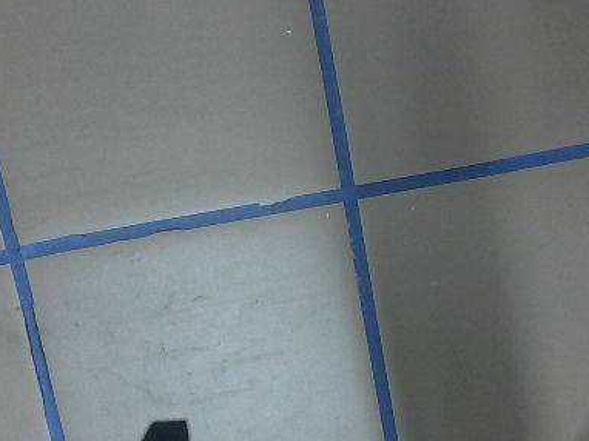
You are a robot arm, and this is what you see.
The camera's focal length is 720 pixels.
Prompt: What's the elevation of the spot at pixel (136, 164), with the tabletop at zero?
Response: It's 0.0 cm up.

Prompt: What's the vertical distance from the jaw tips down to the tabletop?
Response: The drop is 35.4 cm.

